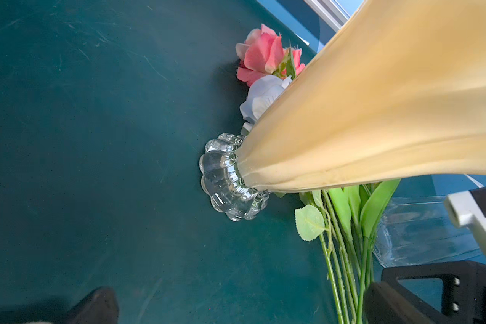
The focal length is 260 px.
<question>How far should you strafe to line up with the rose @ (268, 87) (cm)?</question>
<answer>Something like 2.9 centimetres right.</answer>
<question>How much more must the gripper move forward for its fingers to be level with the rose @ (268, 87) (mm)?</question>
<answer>Roughly 217 millimetres.</answer>
